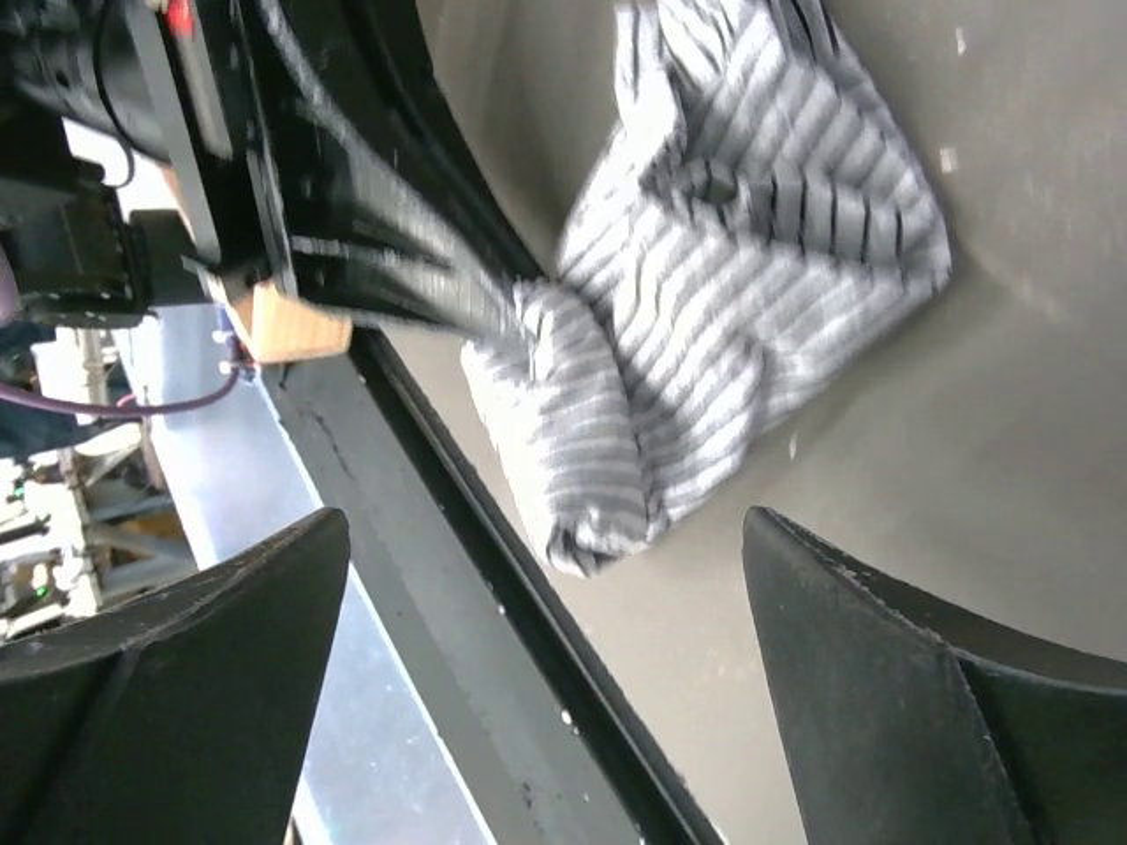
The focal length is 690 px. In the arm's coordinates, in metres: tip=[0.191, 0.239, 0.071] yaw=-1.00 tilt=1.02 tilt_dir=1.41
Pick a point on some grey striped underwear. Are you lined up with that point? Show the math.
Grey striped underwear: at (758, 229)
Where the gripper would land if lowered straight down: (695, 473)
Gap right in the image ≈ 0.024 m
Gap up in the image ≈ 0.061 m
Image right, in the arm's axes = (cos(yaw), sin(yaw)) = (cos(-1.00), sin(-1.00)) = (0.540, -0.841)
Image up, in the arm's axes = (-sin(yaw), cos(yaw)) = (0.841, 0.540)
Move = gap right × image right + gap up × image up = 0.024 × (0.540, -0.841) + 0.061 × (0.841, 0.540) = (0.064, 0.013) m
Goal = tip + move = (0.191, 0.239) + (0.064, 0.013) = (0.255, 0.252) m
Distance to move = √(0.064² + 0.013²) = 0.065 m
Lined up (within 0.02 m)? 0.065 ≥ 0.02, so no
